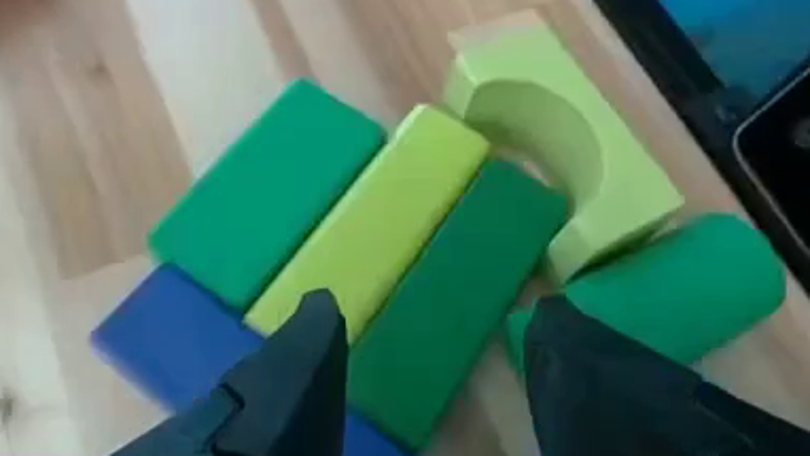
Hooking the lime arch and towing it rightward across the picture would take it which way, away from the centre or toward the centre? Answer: away from the centre
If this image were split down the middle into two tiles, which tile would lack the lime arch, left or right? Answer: left
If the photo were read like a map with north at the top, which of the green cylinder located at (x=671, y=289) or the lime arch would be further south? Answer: the green cylinder
